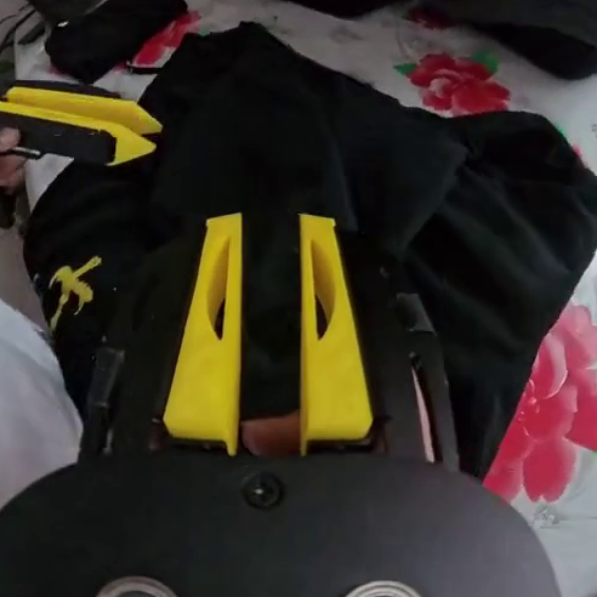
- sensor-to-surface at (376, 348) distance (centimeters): 7.8
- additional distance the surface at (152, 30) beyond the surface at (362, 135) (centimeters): 16.8
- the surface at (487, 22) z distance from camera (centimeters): 33.8
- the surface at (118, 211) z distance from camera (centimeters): 31.8
